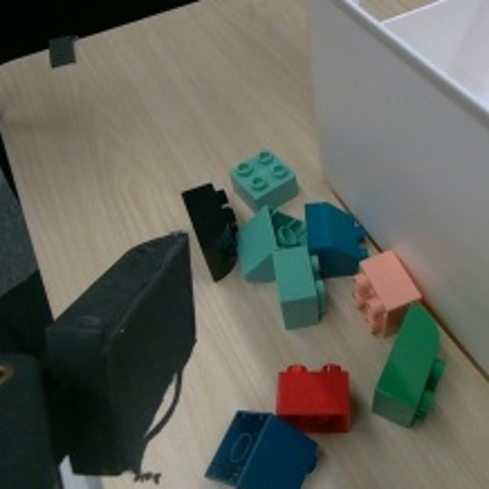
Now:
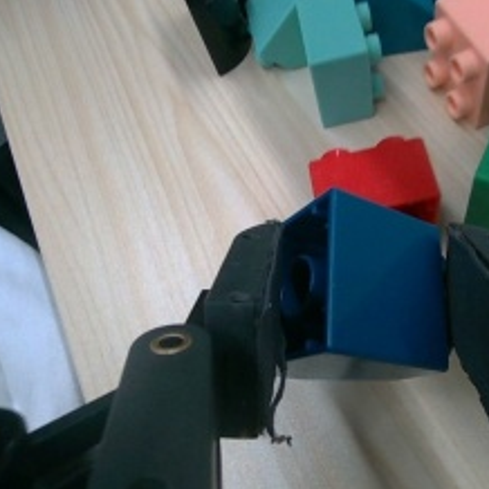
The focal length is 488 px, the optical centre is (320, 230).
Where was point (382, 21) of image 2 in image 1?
[326, 261]
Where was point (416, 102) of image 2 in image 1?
[346, 315]
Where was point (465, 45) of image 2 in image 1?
[374, 295]
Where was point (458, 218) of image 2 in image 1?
[369, 401]
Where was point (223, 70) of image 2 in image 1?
[217, 277]
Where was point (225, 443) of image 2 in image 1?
out of view
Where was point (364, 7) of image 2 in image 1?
[315, 259]
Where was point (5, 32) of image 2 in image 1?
[50, 227]
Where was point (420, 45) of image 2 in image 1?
[351, 273]
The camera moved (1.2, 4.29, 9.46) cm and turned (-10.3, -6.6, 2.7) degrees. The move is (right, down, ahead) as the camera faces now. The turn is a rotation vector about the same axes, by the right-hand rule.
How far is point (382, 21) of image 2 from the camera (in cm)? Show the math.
Match in image 1: (326, 261)
Lens distortion: small
Corrected for the turn = (326, 261) rotated by (10.3, 6.6, -2.7) degrees = (382, 171)
Shift in y = 171 - 21 = 150 px
Pixels from centre = 171 - 230 = -59 px
Depth = (focal length × move down - pixels from centre × move ahead) / shift = (488 × 4.29 - (-59) × 9.46) / 150 = (2093.52 - (-558.14)) / 150 = 2651.66 / 150 = 17.7 cm
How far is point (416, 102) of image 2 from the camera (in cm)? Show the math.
Match in image 1: (346, 315)
Lens distortion: small
Corrected for the turn = (346, 315) rotated by (10.3, 6.6, -2.7) degrees = (404, 224)
Shift in y = 224 - 102 = 122 px
Pixels from centre = 224 - 230 = -6 px
Depth = (focal length × move down - pixels from centre × move ahead) / shift = (488 × 4.29 - (-6) × 9.46) / 122 = (2093.52 - (-56.76)) / 122 = 2150.28 / 122 = 17.6 cm
